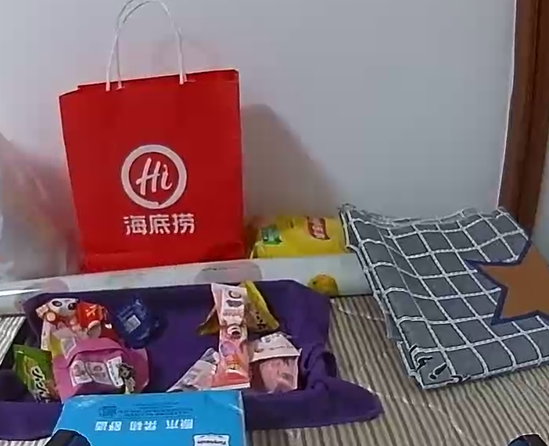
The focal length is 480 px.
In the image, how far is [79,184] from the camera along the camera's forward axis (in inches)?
23.19

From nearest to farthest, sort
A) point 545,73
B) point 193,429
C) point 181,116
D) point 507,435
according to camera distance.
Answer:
point 193,429 < point 507,435 < point 181,116 < point 545,73

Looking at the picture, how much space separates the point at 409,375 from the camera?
18.33 inches

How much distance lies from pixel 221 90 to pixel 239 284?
0.760 feet

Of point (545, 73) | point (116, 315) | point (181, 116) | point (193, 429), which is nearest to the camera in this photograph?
point (193, 429)

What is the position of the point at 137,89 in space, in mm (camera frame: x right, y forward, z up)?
(-163, 548, 163)

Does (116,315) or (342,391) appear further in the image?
(116,315)

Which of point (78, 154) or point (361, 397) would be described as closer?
point (361, 397)

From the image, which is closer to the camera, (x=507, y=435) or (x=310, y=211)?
(x=507, y=435)

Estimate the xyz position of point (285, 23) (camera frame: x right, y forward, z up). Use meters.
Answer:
(0.013, 0.658, 0.291)

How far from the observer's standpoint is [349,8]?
25.91 inches

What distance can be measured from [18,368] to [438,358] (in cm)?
42.0

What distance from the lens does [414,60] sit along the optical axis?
695mm

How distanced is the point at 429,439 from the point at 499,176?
1.791 feet

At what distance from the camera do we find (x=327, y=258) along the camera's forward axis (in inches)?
24.57

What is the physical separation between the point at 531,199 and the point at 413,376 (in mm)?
450

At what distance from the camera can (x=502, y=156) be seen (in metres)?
0.764

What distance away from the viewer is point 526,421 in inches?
15.43

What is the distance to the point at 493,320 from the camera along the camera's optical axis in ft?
1.676

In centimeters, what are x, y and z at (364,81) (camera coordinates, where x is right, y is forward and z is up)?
(13.2, 70.1, 21.6)

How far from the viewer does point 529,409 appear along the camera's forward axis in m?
0.408

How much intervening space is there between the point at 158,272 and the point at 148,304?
0.045 m

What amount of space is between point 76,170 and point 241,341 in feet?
1.047
